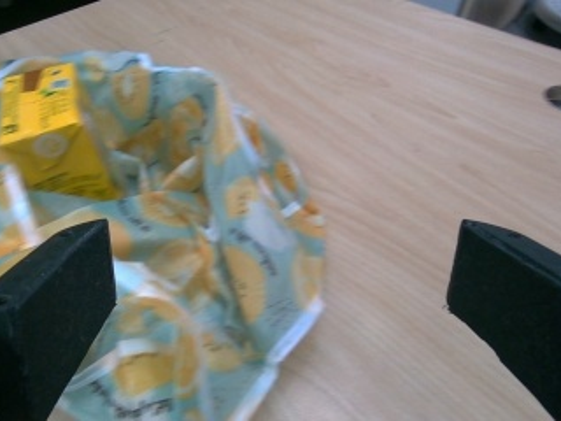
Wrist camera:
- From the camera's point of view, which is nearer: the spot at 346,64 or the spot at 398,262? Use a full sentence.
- Out of the spot at 346,64 and the spot at 398,262, closest to the camera is the spot at 398,262.
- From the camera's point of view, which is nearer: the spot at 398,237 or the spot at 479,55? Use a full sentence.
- Out of the spot at 398,237 and the spot at 479,55, closest to the camera is the spot at 398,237.
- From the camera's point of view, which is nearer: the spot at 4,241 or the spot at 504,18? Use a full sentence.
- Out of the spot at 4,241 and the spot at 504,18, closest to the camera is the spot at 4,241.
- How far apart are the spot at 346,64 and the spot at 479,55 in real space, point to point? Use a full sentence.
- From the spot at 346,64 to the spot at 479,55 it is 14.6 cm.
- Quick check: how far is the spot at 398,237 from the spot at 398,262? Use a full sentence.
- Measured in 3D, the distance from the spot at 398,237 to the spot at 398,262 is 2.1 cm.
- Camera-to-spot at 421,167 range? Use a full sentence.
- Measured from the camera, the spot at 421,167 is 31.8 cm away.
